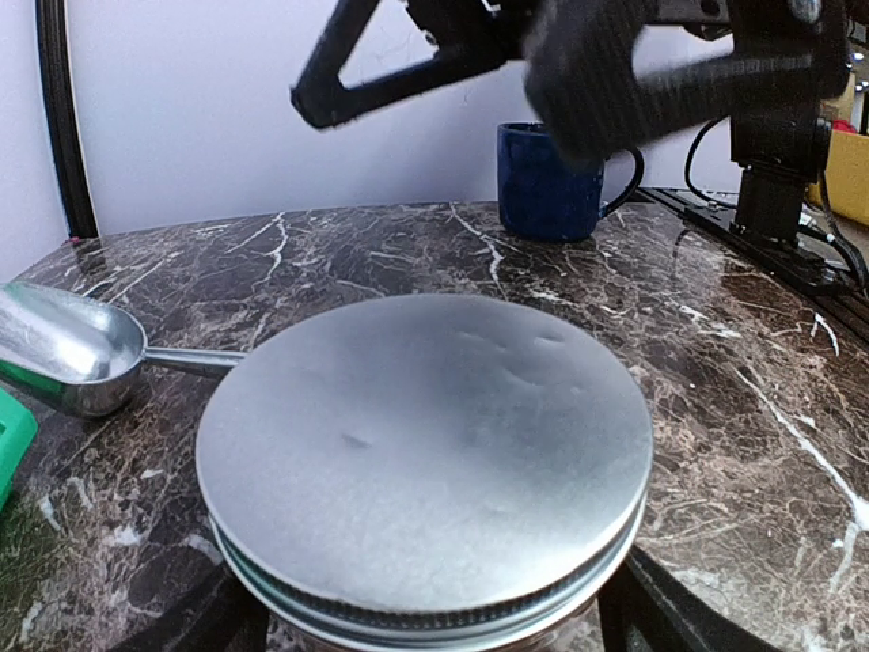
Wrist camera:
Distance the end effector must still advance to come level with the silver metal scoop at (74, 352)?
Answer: 9.1 centimeters along the approach axis.
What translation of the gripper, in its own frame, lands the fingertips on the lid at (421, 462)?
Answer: 0.3 centimeters to the left, 4.0 centimeters up and 0.8 centimeters back to get there.
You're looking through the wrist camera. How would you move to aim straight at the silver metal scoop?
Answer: About 16.6 centimeters to the left and 0.6 centimeters up.
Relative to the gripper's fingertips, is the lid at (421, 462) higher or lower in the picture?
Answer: The lid at (421, 462) is higher in the picture.
